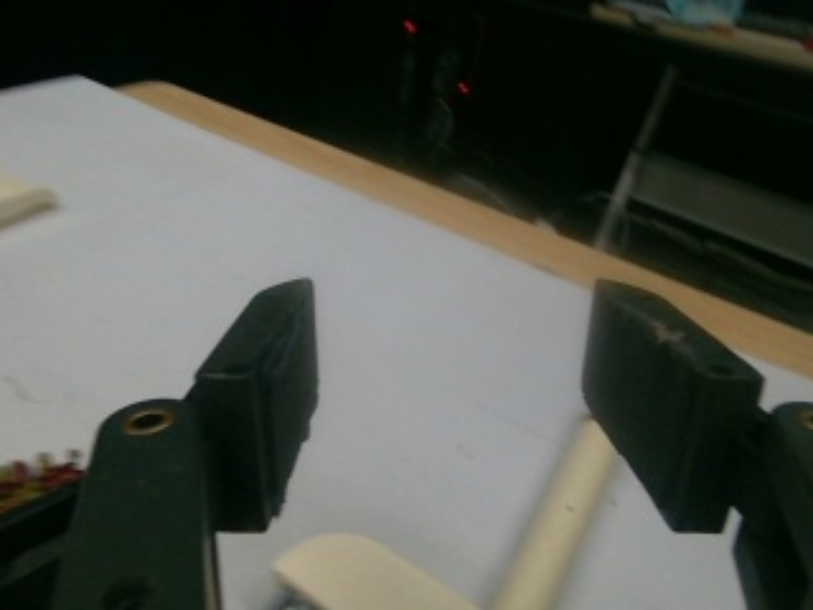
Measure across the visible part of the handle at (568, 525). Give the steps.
Real size ≈ 2.3 cm
Edge pixels: (537, 511), (586, 534)
Apparent size = sqrt((586 - 537)^2 + (534 - 511)^2) = 54 px
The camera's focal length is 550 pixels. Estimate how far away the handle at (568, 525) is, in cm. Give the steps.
Depth = focal length * real size / apparent size = 550 * 2.3 / 54 = 23.4 cm
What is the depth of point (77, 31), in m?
1.24
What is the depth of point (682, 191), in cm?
159.1
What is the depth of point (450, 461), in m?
0.27
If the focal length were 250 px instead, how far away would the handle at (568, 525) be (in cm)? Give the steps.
Depth = focal length * real size / apparent size = 250 * 2.3 / 54 = 10.6 cm
